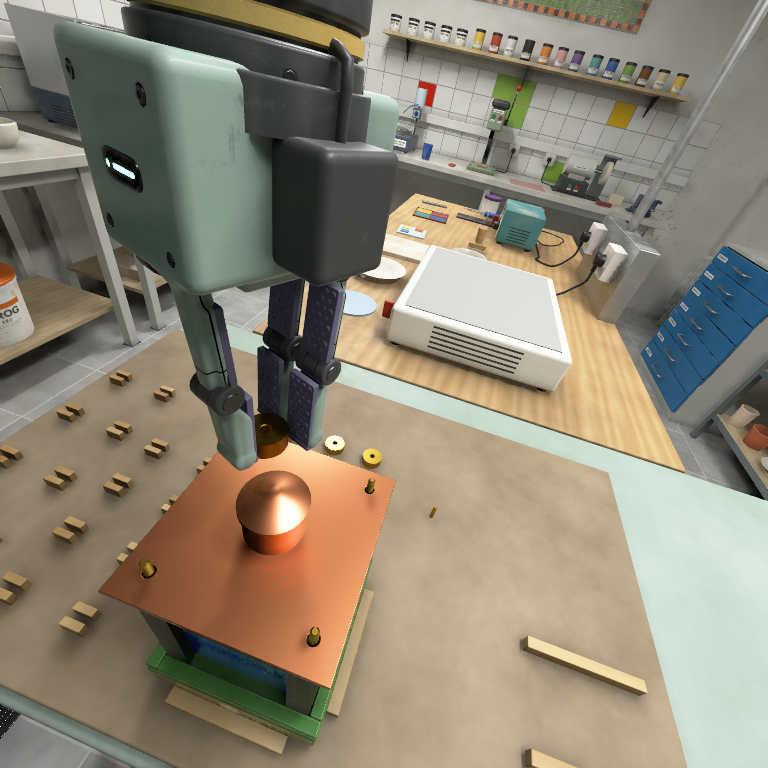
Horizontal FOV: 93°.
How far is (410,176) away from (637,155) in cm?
181.7

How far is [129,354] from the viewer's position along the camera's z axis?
1811 millimetres

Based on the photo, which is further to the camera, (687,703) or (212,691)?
(687,703)

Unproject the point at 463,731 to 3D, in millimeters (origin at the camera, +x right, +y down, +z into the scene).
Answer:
(64, 282, 295)

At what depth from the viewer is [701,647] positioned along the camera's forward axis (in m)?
0.392

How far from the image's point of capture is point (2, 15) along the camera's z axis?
1.448 meters

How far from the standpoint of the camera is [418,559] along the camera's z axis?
1.301 feet

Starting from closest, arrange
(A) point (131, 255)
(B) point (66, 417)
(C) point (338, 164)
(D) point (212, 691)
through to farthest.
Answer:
(C) point (338, 164) → (D) point (212, 691) → (B) point (66, 417) → (A) point (131, 255)

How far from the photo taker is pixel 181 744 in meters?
0.262

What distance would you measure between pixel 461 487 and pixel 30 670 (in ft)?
1.413

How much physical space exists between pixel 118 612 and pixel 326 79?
41.1 centimetres

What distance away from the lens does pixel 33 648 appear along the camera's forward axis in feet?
0.938

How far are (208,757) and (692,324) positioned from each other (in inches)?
115.62

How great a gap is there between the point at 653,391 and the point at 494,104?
2.282m

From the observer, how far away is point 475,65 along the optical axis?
2.807m

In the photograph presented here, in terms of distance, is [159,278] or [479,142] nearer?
[159,278]

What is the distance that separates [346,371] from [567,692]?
0.492 metres

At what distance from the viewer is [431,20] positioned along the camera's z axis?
2729mm

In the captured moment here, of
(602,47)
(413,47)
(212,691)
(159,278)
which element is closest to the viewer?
(212,691)

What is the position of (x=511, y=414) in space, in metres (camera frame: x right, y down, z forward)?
(0.223, 0.053, 0.636)

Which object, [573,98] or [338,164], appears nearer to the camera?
[338,164]

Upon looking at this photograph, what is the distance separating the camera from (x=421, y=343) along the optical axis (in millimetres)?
705

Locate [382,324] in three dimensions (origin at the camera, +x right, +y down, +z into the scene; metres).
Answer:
(-0.003, -0.129, 0.789)
